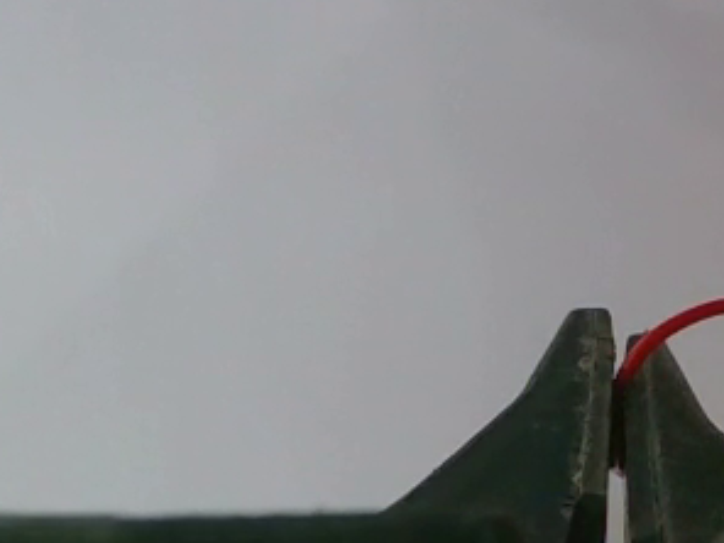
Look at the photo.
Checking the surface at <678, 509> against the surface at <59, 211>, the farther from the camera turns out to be the surface at <59, 211>.
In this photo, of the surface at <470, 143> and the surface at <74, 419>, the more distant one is the surface at <74, 419>.
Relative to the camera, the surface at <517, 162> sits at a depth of 53.7cm.
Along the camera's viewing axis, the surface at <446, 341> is 56.9cm out.
